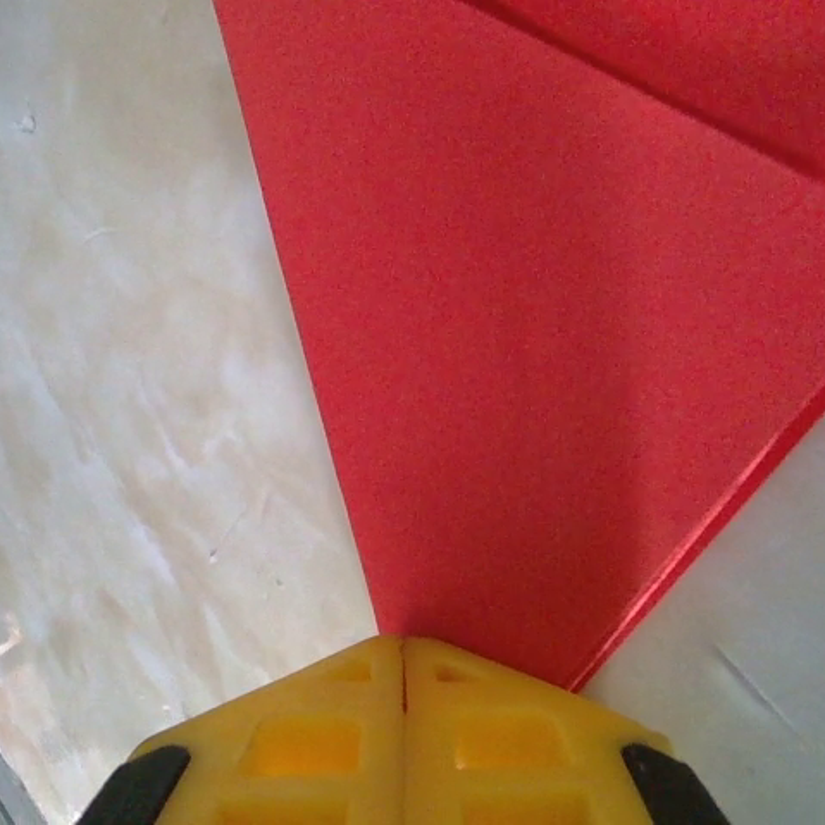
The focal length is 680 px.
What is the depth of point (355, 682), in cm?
7.9
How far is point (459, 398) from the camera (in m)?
0.081
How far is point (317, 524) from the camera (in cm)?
10.2
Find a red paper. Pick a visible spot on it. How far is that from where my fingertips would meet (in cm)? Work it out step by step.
Where the fingertips would meet: at (404, 675), depth ≈ 9.3 cm
Red paper: at (574, 307), depth ≈ 7.1 cm
Forward = object depth - fingertip depth = 7.1 - 9.3 = -2.2 cm
Right of the fingertips ≈ 1.8 cm
Down from the fingertips ≈ -4.7 cm
Total distance = √(forward² + right² + down²) = √((-2.2)² + 1.8² + (-4.7)²) = 5.5 cm
